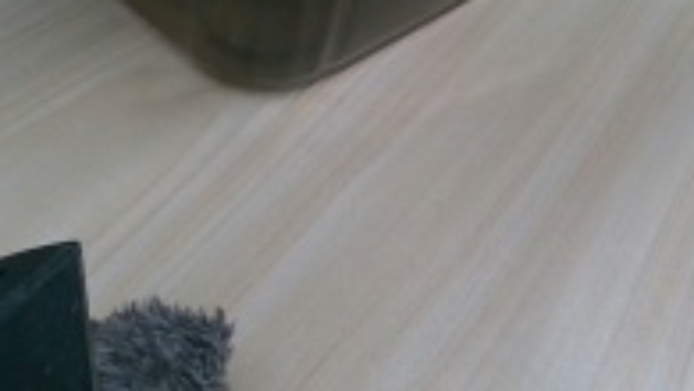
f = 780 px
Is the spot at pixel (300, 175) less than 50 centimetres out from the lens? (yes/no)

yes

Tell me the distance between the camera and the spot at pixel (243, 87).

23 centimetres

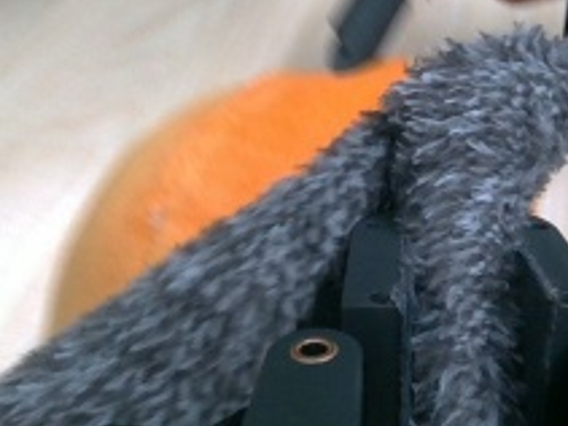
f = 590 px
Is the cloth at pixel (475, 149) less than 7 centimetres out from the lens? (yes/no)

no

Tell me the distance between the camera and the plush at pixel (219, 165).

13 centimetres

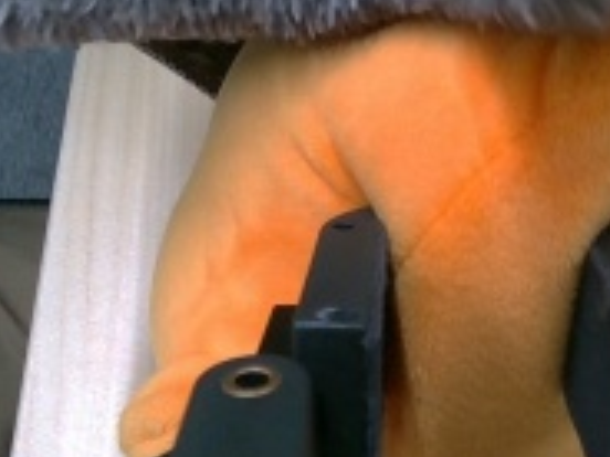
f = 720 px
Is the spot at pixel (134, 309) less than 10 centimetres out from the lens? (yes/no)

no

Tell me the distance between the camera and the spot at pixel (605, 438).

8 centimetres

